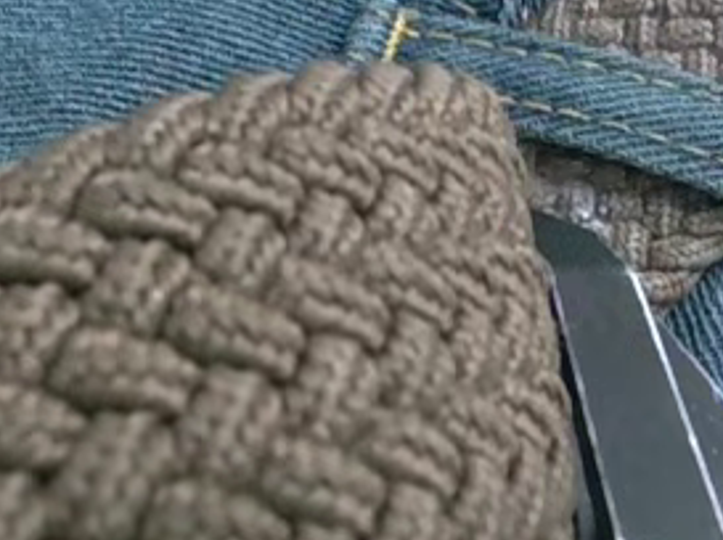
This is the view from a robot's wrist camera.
closer one (the braided belt near (51,522), the surface at (610,321)) ... The braided belt near (51,522).
depth at the surface at (713,395) ... 0.068 m.
viewer distance to the surface at (9,25) ... 0.094 m.
the surface at (650,393) distance from viewpoint ... 0.067 m.
more distant: the surface at (128,1) or the surface at (157,120) ... The surface at (128,1).
